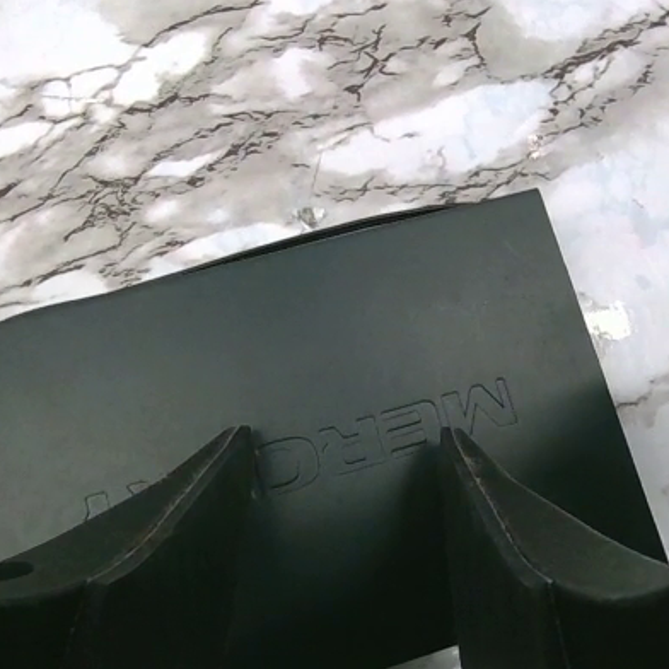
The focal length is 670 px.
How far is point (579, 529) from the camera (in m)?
0.087
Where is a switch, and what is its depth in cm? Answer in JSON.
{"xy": [255, 355], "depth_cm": 15.4}
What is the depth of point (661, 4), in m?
0.214
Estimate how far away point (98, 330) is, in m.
0.152
